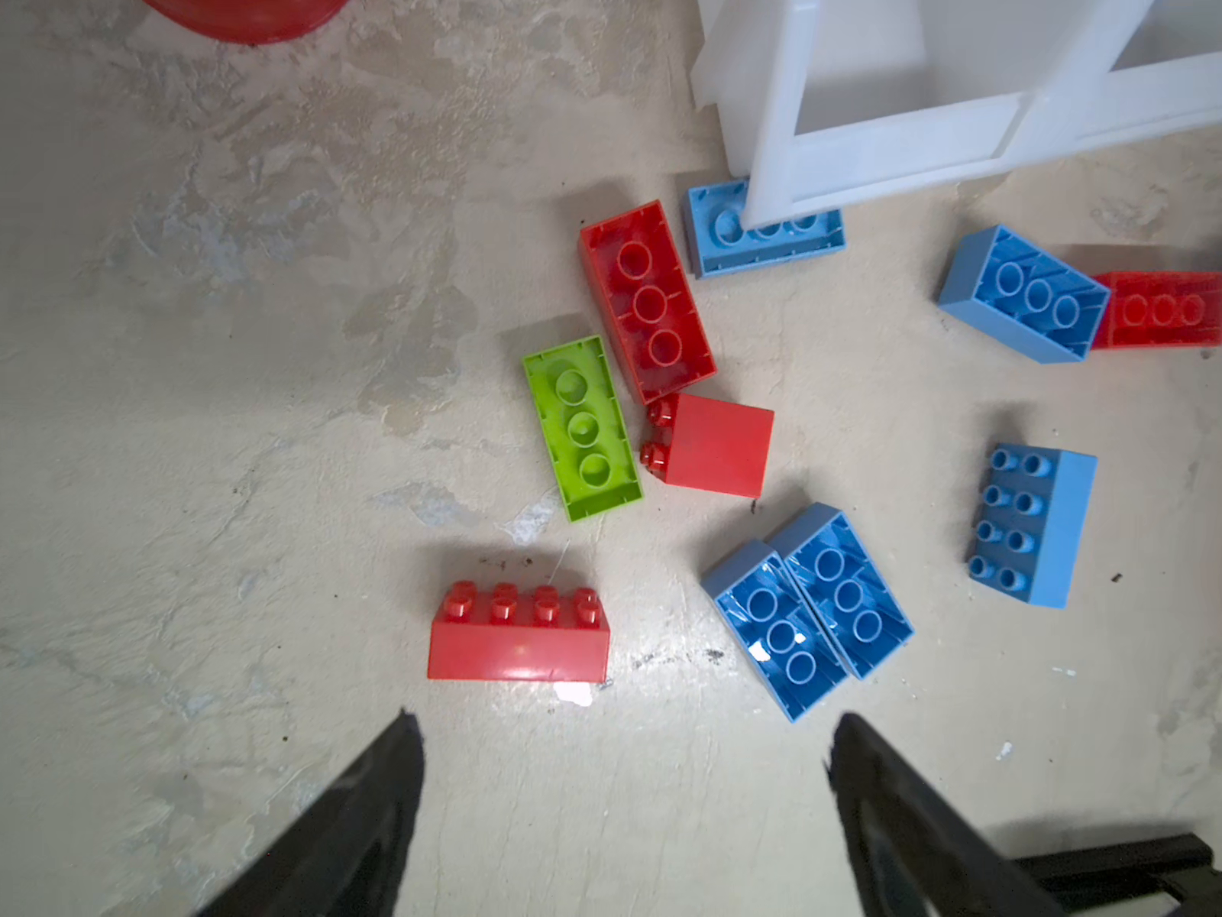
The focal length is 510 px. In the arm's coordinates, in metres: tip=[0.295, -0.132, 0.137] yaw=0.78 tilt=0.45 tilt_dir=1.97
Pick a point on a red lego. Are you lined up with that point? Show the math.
Red lego: at (517, 639)
Spot straight below the gripper: (570, 556)
Error right in the image ~ -0.021 m
Error up in the image ~ -0.018 m
Image right, in the arm's axes = (cos(yaw), sin(yaw)) = (cos(0.78), sin(0.78)) = (0.711, 0.703)
Image up, in the arm's axes = (-sin(yaw), cos(yaw)) = (-0.703, 0.711)
Move = error right * image right + error up * image up = -0.021 * (0.711, 0.703) + (-0.018) * (-0.703, 0.711) = (-0.002, -0.028) m
Target = tip + move = (0.295, -0.132) + (-0.002, -0.028) = (0.293, -0.160) m
Length of the move = sqrt((-0.002)**2 + (-0.028)**2) = 0.028 m
Lined up (within 0.02 m)? 0.028 >= 0.02, so no
